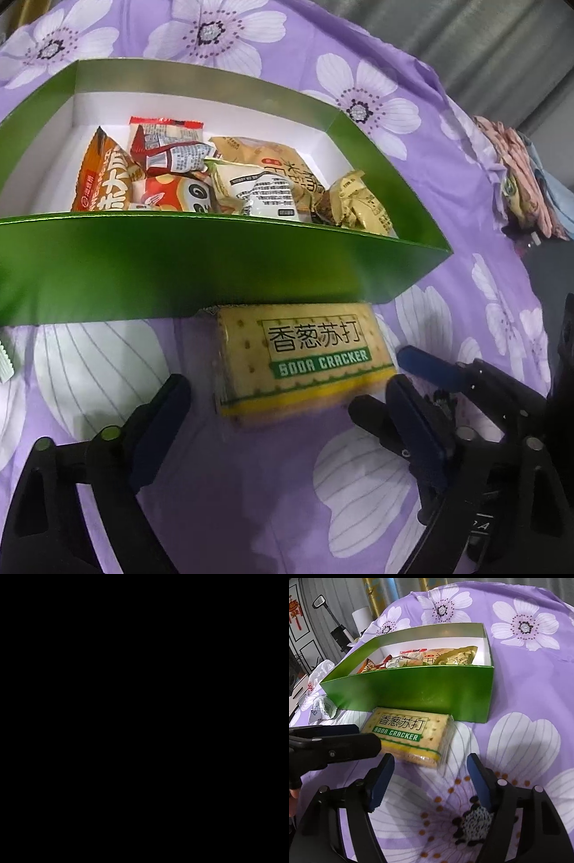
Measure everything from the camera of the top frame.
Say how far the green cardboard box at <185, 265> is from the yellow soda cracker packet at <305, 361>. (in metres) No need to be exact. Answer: 0.07
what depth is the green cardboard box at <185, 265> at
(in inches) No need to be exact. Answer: 4
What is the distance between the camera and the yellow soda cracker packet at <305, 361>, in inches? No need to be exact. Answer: 5
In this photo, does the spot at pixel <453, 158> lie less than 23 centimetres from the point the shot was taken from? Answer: No.
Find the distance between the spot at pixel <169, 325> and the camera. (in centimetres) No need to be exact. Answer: 12
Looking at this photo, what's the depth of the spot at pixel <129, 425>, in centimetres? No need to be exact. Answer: 7
